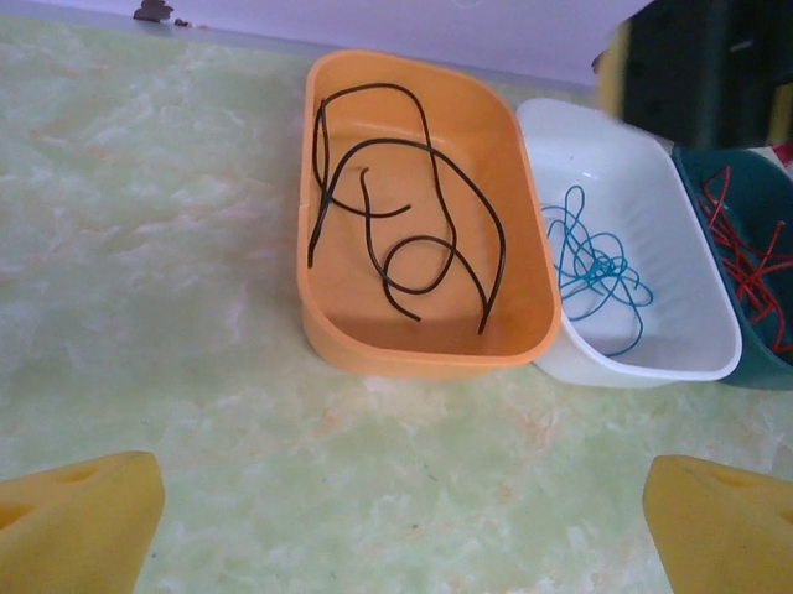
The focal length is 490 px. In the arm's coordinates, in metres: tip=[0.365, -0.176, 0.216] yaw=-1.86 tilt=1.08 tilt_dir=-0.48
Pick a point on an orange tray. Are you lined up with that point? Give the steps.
Orange tray: at (367, 328)
Where the gripper would land if it went straight down: (277, 532)
Gap right in the image ≈ 0.041 m
Gap up in the image ≈ 0.125 m
Image right, in the arm's axes = (cos(yaw), sin(yaw)) = (cos(-1.86), sin(-1.86)) = (-0.285, -0.958)
Image up, in the arm's axes = (-sin(yaw), cos(yaw)) = (0.958, -0.285)
Move = gap right * image right + gap up * image up = 0.041 * (-0.285, -0.958) + 0.125 * (0.958, -0.285) = (0.108, -0.075) m
New position = tip + move = (0.365, -0.176) + (0.108, -0.075) = (0.473, -0.251) m
Distance to move = sqrt(0.108^2 + (-0.075)^2) = 0.131 m
Lined up (within 0.02 m)? 0.131 >= 0.02, so no
